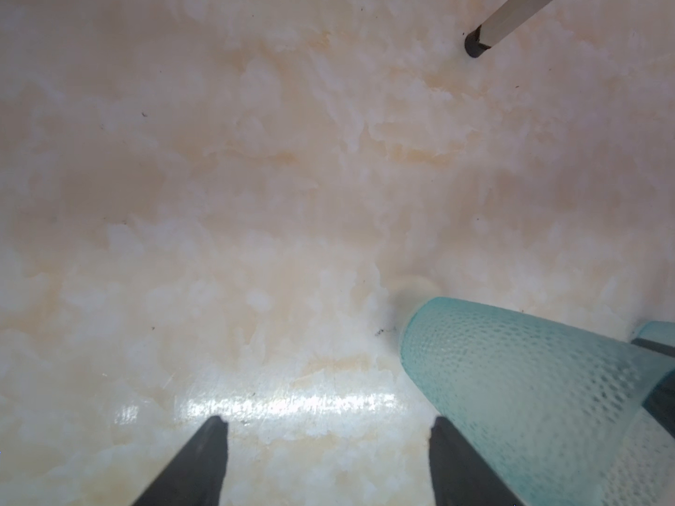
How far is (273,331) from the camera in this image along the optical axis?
0.202 m

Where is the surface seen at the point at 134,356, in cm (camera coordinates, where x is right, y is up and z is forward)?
(-11.7, -5.6, 17.7)

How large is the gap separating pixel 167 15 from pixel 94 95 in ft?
0.190

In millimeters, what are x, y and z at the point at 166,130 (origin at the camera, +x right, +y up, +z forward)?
(-97, 65, 176)

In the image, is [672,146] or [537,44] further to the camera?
[672,146]

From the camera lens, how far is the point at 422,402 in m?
0.242

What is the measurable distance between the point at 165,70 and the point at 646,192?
1.339 ft

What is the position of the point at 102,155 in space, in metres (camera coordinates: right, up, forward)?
(-0.128, 0.049, 0.166)

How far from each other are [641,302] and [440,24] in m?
0.306

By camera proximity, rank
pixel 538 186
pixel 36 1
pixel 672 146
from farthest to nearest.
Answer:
1. pixel 672 146
2. pixel 538 186
3. pixel 36 1

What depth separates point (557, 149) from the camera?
0.269 m

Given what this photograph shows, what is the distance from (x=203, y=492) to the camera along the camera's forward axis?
0.076 meters

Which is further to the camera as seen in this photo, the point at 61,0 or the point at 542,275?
the point at 542,275

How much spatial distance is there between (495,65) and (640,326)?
0.274 m

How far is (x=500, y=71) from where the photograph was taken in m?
0.246

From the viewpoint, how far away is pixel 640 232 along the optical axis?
1.009 ft

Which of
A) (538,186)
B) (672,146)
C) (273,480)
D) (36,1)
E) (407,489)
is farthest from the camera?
(672,146)

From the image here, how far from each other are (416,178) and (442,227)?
0.040 metres

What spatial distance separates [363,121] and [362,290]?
0.352 ft

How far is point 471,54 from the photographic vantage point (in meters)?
0.235

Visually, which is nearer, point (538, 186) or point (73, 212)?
point (73, 212)

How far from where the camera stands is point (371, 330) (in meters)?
0.224

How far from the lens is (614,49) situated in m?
0.282
